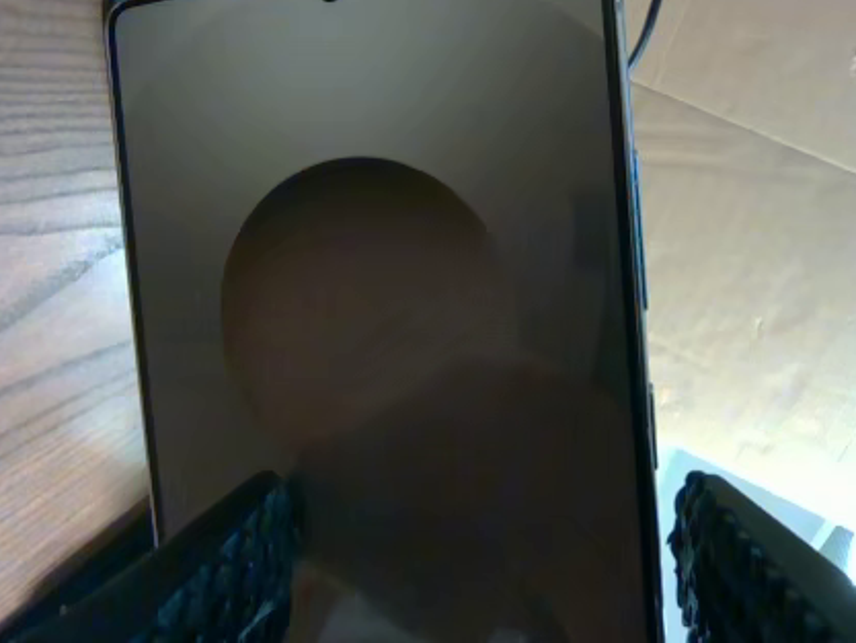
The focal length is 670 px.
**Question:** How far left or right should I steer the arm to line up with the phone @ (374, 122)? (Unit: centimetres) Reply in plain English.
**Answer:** Should be 1.4 cm left.

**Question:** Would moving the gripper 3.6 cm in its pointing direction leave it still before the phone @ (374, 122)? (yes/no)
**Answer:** No

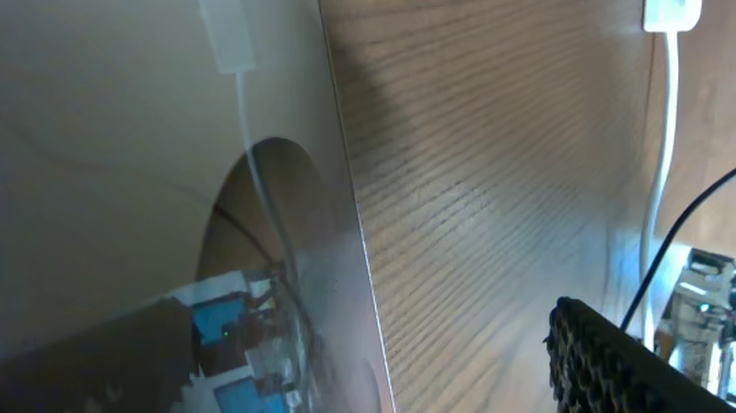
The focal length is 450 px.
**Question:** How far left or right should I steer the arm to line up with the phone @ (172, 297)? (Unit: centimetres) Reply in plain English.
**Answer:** Should be 4.3 cm left.

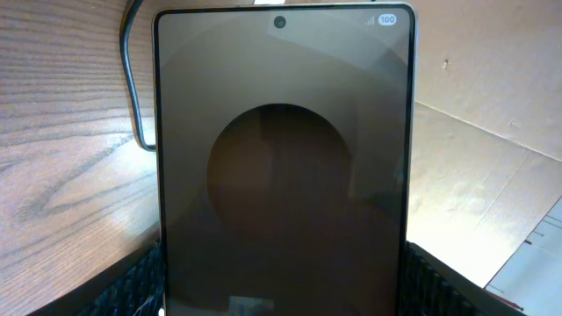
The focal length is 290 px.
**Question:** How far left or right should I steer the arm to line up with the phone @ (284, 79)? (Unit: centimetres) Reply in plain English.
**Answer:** Should be 0.1 cm right.

